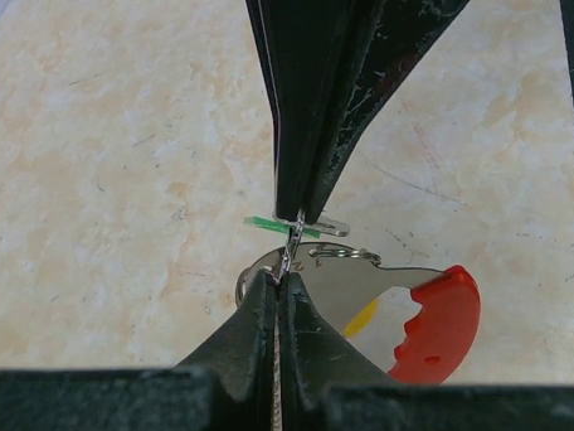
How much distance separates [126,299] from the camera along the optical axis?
0.349m

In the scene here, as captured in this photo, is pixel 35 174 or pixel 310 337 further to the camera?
pixel 35 174

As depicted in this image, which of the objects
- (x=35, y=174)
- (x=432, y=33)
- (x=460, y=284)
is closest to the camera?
(x=432, y=33)

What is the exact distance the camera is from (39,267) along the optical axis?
399 mm

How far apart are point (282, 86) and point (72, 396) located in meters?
0.084

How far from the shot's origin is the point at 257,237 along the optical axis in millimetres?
335

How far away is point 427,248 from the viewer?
0.288 metres

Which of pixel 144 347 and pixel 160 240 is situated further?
pixel 160 240

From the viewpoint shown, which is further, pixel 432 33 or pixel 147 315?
pixel 147 315

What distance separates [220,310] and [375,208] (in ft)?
0.389

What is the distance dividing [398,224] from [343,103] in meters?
0.204

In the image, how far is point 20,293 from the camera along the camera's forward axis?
392 mm

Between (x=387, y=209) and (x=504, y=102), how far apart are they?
0.343 feet

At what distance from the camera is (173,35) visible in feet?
1.660

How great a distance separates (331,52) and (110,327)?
0.978 ft

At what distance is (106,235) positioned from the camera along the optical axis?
1.279 ft

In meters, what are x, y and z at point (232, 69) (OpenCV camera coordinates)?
(-0.049, -0.130, 0.441)

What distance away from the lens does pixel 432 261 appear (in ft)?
0.926

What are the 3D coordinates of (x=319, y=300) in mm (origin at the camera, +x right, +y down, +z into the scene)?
(11, 28, 163)

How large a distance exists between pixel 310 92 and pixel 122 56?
47.6 centimetres

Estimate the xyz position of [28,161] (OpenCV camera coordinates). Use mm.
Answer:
(-259, -54, 485)

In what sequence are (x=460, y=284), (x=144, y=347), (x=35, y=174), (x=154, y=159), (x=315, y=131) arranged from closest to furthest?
1. (x=315, y=131)
2. (x=460, y=284)
3. (x=144, y=347)
4. (x=154, y=159)
5. (x=35, y=174)

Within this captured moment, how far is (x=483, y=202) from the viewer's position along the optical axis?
0.290m
